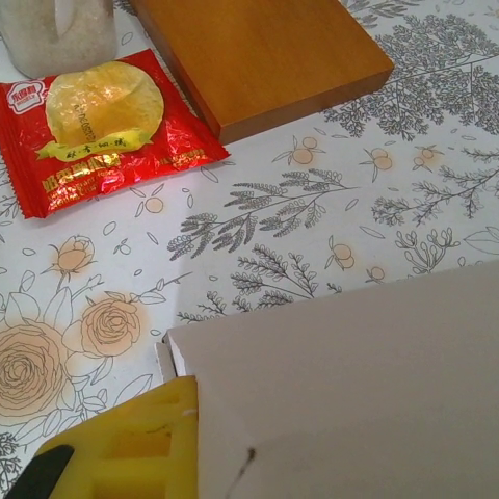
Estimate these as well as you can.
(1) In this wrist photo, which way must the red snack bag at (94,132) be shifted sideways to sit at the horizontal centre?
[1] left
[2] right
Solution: [2] right
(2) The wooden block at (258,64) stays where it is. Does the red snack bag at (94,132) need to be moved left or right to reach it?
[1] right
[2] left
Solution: [1] right
